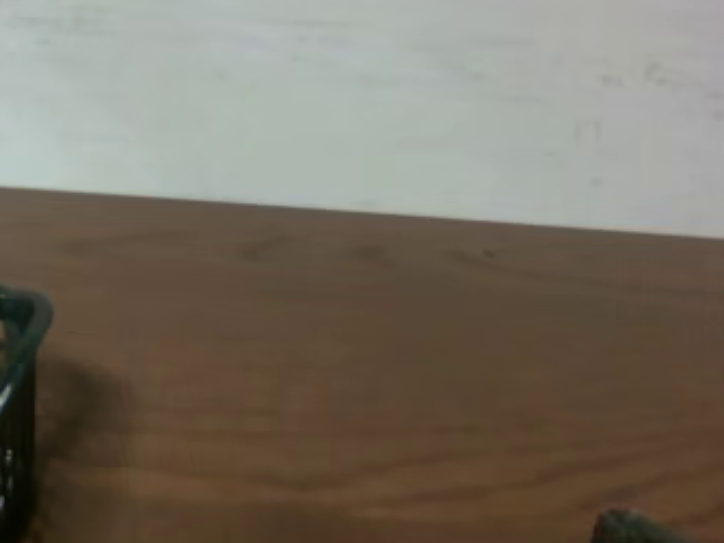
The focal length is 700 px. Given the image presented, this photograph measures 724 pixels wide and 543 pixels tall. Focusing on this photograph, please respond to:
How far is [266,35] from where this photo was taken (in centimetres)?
53.4

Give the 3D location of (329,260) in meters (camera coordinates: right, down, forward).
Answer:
(-0.026, -0.008, 0.542)

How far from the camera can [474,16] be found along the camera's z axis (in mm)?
550

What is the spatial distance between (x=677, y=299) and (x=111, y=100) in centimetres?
46.0

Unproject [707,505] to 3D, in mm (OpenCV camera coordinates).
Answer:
(166, 114, 365)

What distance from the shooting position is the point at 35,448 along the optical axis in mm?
322

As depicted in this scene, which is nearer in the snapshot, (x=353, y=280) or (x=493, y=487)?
(x=493, y=487)

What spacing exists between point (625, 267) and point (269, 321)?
307 millimetres

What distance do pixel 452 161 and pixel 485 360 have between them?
0.215 m

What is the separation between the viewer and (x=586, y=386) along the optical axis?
1.448 feet

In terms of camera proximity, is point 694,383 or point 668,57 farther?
point 668,57

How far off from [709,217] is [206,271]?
0.443 metres

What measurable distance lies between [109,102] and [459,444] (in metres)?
0.380

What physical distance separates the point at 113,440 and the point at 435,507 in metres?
0.161

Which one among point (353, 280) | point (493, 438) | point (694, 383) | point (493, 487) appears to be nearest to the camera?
point (493, 487)

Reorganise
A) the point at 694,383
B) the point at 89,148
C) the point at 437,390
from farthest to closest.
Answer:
1. the point at 89,148
2. the point at 694,383
3. the point at 437,390

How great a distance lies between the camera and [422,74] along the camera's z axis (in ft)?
1.863

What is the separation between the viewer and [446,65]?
566 mm

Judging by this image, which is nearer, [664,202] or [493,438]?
[493,438]

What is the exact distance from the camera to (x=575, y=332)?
49.7 centimetres

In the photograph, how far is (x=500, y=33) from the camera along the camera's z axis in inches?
22.05

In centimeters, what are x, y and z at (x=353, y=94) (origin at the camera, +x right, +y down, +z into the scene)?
(-0.9, -14.0, 56.7)

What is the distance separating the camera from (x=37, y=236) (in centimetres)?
51.6
